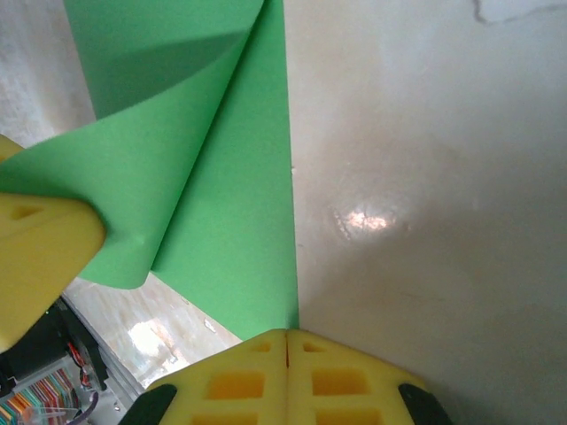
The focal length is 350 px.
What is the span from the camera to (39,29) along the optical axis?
0.149 m

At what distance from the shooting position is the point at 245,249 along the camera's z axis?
0.092m

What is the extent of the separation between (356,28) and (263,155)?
0.031 m

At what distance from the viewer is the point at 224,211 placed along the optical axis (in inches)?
3.64

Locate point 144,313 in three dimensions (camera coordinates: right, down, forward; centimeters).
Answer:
(-7.4, 5.2, 18.4)

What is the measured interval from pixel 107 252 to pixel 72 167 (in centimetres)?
3.7

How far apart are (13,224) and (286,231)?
0.203 feet

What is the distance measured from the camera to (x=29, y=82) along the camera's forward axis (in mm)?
190

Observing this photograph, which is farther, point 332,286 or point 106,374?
point 106,374

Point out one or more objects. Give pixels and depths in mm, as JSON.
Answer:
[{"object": "paper", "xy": [230, 204], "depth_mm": 90}]

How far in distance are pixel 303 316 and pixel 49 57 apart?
6.27 inches

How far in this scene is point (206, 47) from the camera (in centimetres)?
7.5

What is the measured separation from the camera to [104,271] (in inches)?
4.62

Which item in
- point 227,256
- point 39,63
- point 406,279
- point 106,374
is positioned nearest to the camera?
point 406,279

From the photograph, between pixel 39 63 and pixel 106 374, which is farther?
pixel 106 374

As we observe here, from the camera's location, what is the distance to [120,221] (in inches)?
3.81

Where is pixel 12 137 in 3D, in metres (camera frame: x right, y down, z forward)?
(-0.223, -0.065, 0.284)

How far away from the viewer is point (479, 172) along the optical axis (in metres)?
0.047
